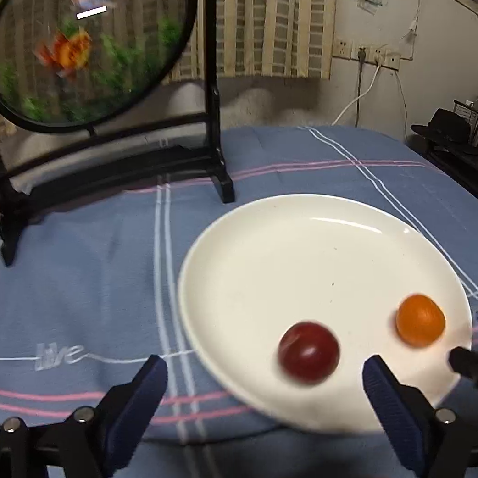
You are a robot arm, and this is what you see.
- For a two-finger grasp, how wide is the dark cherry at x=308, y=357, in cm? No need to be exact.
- Approximately 4 centimetres
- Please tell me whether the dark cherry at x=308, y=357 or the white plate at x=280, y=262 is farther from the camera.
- The white plate
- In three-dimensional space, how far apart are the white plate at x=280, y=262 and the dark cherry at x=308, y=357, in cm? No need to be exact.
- Approximately 12 centimetres
